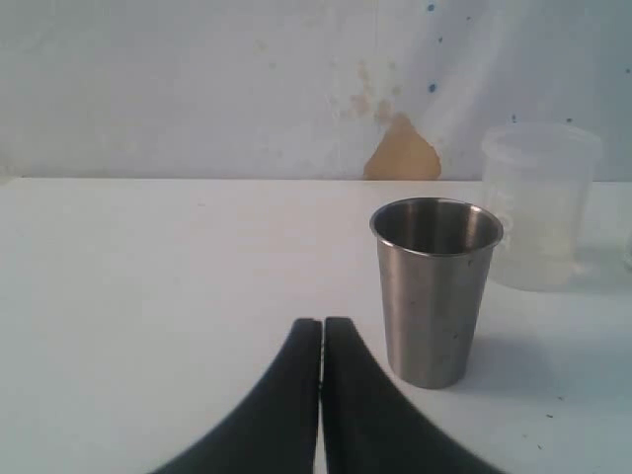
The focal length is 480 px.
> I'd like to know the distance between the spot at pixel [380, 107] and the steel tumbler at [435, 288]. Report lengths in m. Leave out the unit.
0.395
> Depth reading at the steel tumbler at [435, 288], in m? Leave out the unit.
0.299
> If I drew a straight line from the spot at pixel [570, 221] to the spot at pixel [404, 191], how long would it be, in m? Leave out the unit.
0.249
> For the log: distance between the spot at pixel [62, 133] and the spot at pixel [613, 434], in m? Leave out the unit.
0.725
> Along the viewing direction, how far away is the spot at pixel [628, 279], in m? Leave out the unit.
0.457
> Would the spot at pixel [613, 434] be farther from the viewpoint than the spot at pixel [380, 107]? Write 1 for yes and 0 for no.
0
